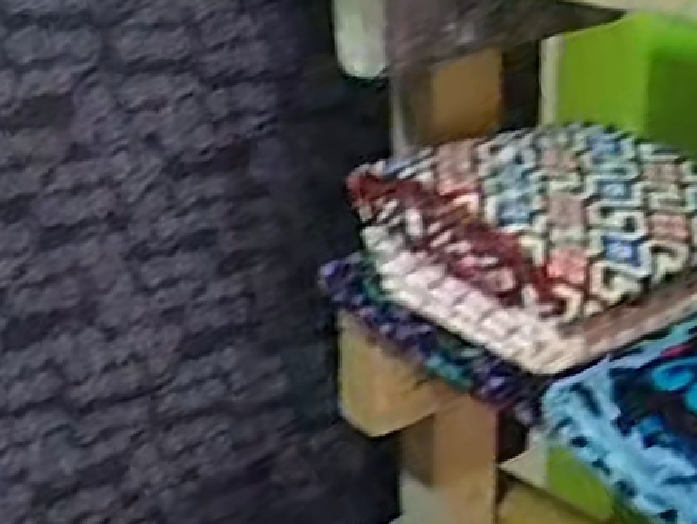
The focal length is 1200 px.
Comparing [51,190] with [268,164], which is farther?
[268,164]

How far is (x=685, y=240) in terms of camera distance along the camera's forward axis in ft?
1.95

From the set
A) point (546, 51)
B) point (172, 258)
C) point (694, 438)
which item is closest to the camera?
point (694, 438)

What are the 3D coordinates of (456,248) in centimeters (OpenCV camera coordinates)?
(5.3, -0.7, 58.9)

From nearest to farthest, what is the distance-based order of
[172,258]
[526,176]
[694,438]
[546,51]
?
[694,438]
[526,176]
[172,258]
[546,51]

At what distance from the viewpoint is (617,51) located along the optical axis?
94.3 cm

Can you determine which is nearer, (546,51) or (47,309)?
(47,309)

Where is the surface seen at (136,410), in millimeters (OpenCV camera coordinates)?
(-124, 88, 714)

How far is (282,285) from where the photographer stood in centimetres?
76.0

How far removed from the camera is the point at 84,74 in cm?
63.6

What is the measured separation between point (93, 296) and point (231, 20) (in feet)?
0.56

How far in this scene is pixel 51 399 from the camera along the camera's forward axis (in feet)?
2.21

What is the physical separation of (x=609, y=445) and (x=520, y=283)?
9.4cm

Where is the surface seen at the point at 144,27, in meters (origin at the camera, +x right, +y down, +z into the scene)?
(-0.106, -0.122, 0.646)

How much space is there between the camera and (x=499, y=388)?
59.2cm

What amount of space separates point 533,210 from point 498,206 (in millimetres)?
23

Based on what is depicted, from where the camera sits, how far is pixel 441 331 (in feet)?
2.02

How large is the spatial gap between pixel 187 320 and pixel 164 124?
0.12 metres

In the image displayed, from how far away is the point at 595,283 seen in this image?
548mm

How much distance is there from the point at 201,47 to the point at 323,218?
0.14 m

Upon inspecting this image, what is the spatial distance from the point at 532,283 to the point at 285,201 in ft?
0.72

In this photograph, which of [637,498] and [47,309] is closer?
[637,498]

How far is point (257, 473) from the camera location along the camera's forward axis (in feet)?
2.60
